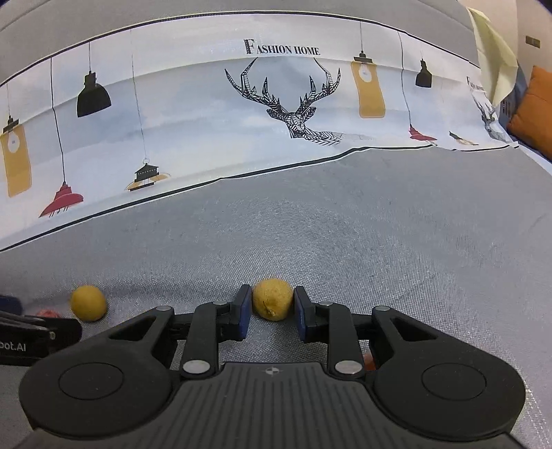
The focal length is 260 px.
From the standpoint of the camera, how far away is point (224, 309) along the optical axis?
0.101m

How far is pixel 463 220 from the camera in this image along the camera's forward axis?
0.686 feet

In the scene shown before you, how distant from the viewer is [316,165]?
0.980 feet

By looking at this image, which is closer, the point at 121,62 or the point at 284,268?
the point at 284,268

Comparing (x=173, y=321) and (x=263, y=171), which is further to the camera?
(x=263, y=171)

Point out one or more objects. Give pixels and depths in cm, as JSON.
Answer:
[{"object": "sheet", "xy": [207, 121], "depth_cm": 33.6}, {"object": "lemon", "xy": [273, 299], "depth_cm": 12.7}]

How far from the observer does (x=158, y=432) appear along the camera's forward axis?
0.111 ft

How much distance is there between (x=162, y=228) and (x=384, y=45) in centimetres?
48.8

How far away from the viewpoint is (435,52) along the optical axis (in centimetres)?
39.5

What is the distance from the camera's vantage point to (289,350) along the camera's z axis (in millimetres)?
129

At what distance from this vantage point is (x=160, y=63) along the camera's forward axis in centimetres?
28.1

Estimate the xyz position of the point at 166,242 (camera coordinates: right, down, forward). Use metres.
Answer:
(-0.088, 0.009, 0.201)

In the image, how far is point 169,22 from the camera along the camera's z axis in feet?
0.848

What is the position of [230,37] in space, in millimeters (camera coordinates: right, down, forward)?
(-62, -285, 297)

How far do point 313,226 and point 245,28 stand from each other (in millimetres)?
320

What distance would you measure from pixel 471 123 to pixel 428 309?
24.50 inches

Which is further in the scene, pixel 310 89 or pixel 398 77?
pixel 398 77

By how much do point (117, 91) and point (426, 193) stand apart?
1.374ft
